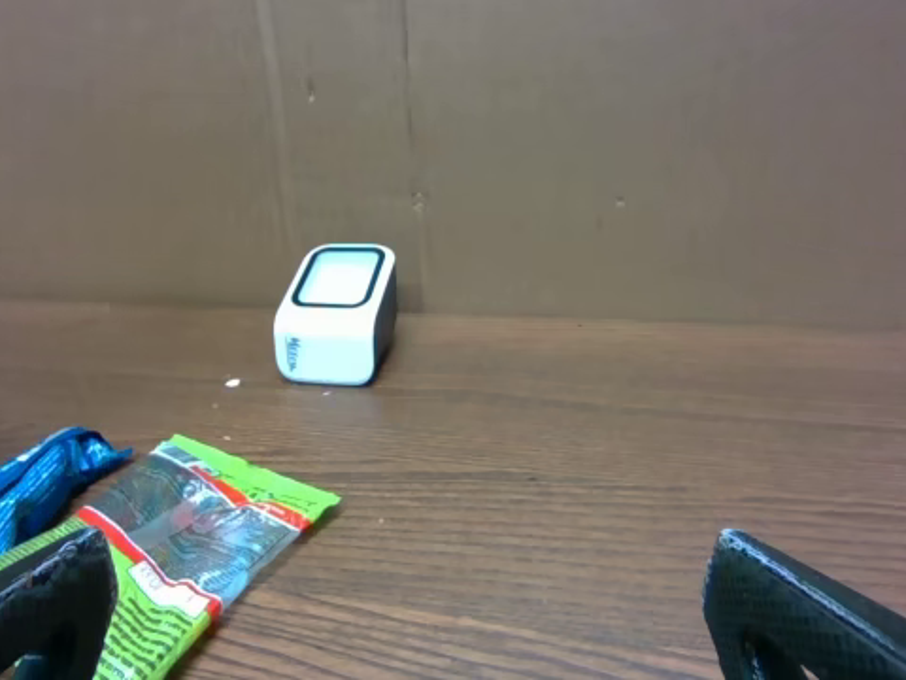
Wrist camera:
In the approach direction, what's the distance between the fingertips and the blue packet near column 10, row 507? Answer in centimeters. A rough figure will do. Number only. Answer: 21
to reach the blue packet near column 10, row 507 do the jaws go right? (Y/N) Answer: N
